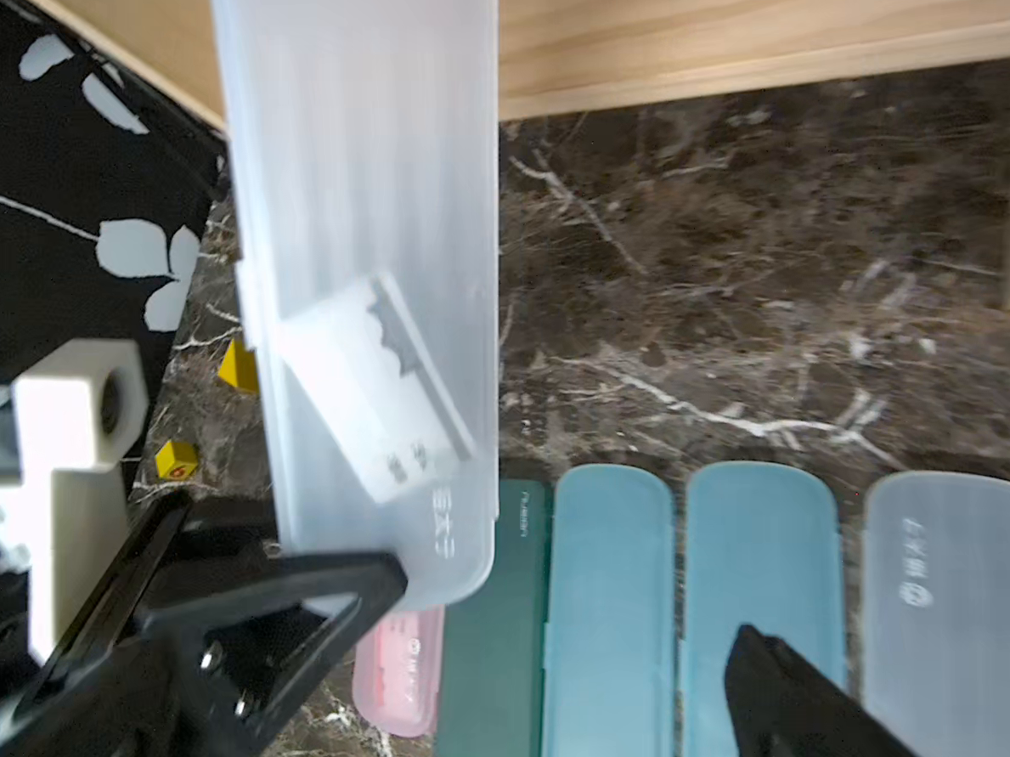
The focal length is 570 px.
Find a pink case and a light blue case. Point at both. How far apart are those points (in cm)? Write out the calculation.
Pink case: pixel (393, 685), depth: about 42.3 cm
Light blue case: pixel (608, 635), depth: about 35.1 cm
Offset across the image: about 15.5 cm
Depth offset = 42.3 - 35.1 = 7.2 cm
Total distance = sqrt(offset across the image^2 + depth offset^2) = sqrt(15.5^2 + 7.2^2) = 17.1 cm
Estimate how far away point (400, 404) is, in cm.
18.7
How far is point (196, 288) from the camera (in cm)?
73.6
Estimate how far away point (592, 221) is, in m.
0.451
